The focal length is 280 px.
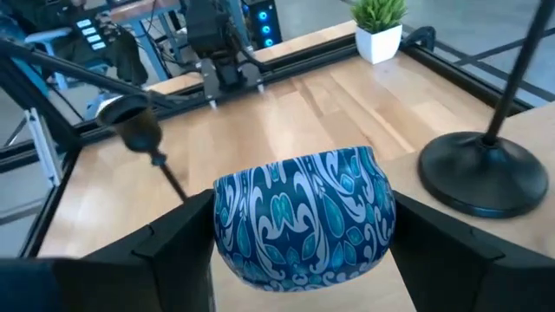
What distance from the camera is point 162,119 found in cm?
59.9

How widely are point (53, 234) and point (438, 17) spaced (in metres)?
3.101

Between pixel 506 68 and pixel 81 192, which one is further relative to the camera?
pixel 506 68

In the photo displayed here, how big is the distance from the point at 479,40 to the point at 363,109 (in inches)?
90.04

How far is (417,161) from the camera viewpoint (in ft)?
0.650

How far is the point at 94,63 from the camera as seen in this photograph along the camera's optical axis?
1861 mm

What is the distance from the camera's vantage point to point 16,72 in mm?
483

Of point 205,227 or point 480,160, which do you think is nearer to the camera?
point 205,227

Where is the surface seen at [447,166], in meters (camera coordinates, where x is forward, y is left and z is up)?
(0.177, -0.108, -0.008)

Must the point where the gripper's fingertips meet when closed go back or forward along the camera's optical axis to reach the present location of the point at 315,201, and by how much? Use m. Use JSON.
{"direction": "back", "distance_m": 0.033}

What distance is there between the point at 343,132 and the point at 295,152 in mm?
87

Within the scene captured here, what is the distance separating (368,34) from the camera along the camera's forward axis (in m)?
0.544

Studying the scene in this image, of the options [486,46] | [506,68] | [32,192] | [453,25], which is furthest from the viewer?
[453,25]

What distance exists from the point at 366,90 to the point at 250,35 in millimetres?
2382

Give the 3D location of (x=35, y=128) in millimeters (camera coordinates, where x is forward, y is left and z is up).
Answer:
(518, 448, 47)

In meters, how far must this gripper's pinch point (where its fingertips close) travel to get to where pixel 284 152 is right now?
0.341

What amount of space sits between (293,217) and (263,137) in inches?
16.37

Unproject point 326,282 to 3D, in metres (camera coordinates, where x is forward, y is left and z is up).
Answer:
(0.080, -0.014, -0.036)

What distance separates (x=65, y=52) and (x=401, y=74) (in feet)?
6.742

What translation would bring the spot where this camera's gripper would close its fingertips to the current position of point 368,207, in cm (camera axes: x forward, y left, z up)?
(-2.9, -1.6, 0.3)

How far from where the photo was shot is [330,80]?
1.890 feet

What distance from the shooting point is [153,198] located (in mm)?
438

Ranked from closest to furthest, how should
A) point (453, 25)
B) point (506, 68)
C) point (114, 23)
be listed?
1. point (114, 23)
2. point (506, 68)
3. point (453, 25)

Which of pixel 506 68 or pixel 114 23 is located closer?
pixel 114 23

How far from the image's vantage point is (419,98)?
1.562 ft

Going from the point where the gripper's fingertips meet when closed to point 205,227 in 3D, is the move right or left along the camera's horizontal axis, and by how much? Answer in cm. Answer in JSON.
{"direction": "left", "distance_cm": 3.3}

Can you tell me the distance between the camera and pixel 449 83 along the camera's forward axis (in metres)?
0.488
